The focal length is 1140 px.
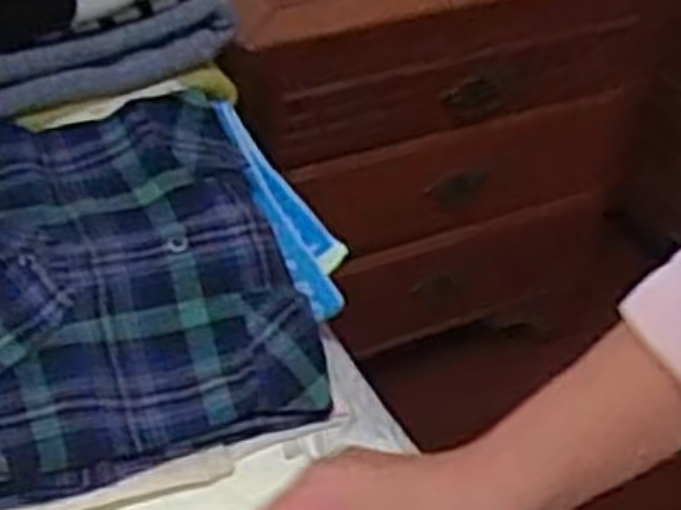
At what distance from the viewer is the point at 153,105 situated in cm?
82.5

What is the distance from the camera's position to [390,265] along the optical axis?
137.5 centimetres

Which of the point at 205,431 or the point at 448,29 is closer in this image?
the point at 205,431

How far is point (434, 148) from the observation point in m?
1.30

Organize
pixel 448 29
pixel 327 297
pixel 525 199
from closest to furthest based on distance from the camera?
pixel 327 297
pixel 448 29
pixel 525 199

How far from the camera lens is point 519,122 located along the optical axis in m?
1.35

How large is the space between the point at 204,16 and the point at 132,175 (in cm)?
15.3

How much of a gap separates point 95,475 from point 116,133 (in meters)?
0.28

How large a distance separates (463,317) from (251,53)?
22.57 inches

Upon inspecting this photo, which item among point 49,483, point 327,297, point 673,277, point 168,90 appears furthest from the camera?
point 168,90

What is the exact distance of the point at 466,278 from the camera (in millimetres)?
1468

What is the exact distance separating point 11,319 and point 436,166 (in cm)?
72.2

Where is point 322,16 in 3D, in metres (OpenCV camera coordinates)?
(-0.018, -0.237, 1.141)

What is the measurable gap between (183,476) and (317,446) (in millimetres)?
89

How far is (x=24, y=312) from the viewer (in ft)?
2.26

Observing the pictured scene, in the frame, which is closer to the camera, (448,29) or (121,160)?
(121,160)

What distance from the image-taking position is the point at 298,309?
2.378 ft

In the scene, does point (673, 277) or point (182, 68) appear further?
point (182, 68)

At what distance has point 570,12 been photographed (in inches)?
50.85

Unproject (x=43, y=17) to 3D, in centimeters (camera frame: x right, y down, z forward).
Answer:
(-22.8, -18.1, 87.4)

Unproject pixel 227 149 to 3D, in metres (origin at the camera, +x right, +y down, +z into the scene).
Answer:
(-0.081, -0.075, 0.820)

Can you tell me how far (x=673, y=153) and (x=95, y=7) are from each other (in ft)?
3.08

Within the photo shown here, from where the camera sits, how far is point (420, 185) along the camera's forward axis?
4.361 ft
